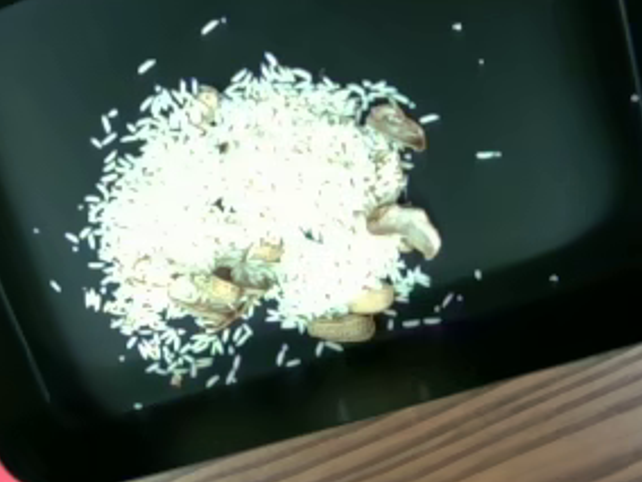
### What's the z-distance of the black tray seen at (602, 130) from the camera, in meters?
Estimated at 0.28 meters.

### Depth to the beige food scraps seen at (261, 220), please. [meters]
Looks like 0.27 meters.

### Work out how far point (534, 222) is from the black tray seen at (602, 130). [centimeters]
roughly 4 centimeters

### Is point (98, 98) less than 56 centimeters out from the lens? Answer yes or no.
Yes

